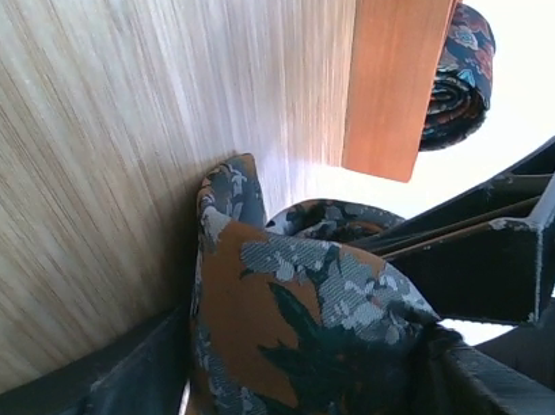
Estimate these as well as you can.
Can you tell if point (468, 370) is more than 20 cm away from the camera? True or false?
false
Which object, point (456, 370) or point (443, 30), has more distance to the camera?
point (443, 30)
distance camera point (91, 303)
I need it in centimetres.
10.8 cm
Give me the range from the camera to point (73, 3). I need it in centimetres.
8.5 cm
